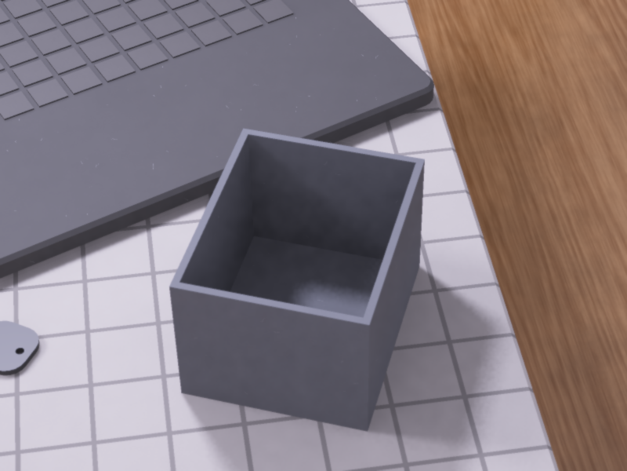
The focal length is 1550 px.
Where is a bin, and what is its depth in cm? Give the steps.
Pixel: (302, 255)
Edges: (267, 410), (322, 142)
Size in pixels = √((322 − 267)² + (410 − 142)²) = 274 px
Physical size ≈ 11.9 cm
Distance from the camera = focal length × physical size / size in pixels = 1550 × 11.9 / 274 = 67.3 cm
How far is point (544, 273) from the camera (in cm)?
161.2
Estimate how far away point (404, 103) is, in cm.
78.7
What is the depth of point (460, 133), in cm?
177.3
